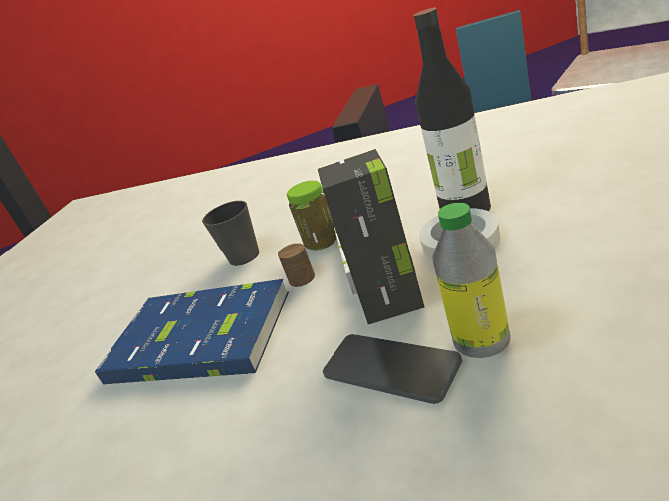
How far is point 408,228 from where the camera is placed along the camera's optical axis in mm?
863

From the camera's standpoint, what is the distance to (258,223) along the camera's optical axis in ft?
3.454

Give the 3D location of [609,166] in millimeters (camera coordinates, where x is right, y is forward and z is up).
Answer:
(414, 843, 127)

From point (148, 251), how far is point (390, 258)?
0.638 metres

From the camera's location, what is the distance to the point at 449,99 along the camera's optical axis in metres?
0.737

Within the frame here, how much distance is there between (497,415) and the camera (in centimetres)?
51.8

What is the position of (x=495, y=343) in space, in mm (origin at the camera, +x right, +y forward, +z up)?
(168, 577, -97)

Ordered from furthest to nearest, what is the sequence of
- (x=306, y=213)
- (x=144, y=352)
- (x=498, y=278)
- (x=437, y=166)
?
(x=306, y=213), (x=437, y=166), (x=144, y=352), (x=498, y=278)

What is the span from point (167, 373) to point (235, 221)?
0.279 meters

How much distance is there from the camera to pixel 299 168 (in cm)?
124.4

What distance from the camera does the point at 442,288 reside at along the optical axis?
56.2cm

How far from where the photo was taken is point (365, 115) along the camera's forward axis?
1951mm

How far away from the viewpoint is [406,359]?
603 mm

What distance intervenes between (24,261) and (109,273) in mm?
371

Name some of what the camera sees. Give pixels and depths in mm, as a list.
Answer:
- phone [394,367]: 598 mm
- book [196,334]: 735 mm
- cylinder [296,264]: 791 mm
- jar [312,215]: 851 mm

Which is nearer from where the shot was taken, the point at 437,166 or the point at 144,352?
the point at 144,352

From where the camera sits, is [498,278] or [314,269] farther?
[314,269]

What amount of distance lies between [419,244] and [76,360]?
56.0 centimetres
